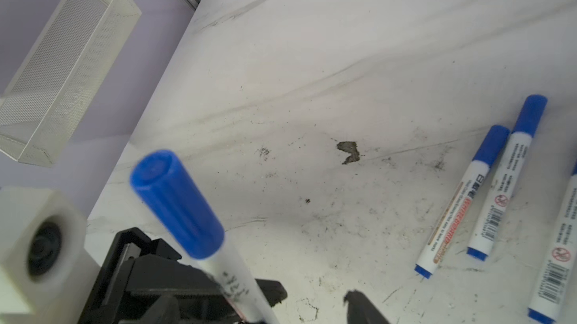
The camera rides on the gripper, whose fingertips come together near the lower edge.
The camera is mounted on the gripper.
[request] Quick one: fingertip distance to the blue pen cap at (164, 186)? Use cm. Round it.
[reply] It measures 6 centimetres.
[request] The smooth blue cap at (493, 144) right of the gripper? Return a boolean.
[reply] True
